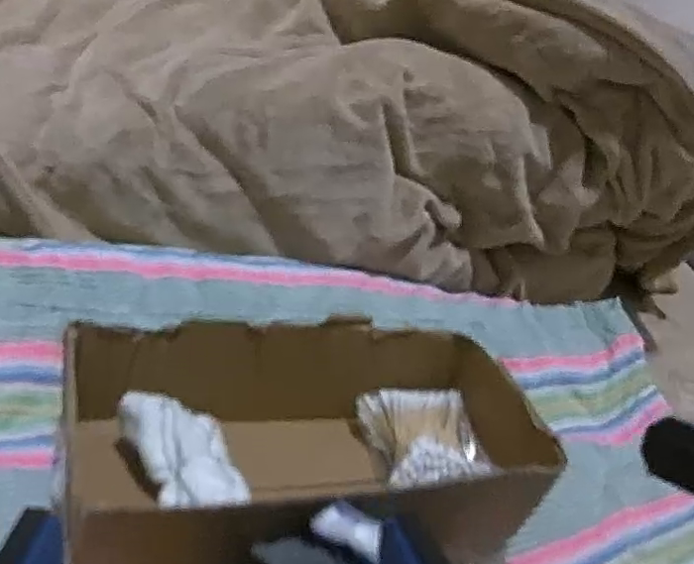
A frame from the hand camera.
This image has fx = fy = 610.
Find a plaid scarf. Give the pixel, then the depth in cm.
I can't find the plaid scarf in this picture.
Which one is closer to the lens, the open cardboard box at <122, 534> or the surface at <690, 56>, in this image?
The open cardboard box at <122, 534>.
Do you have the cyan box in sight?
Nope.
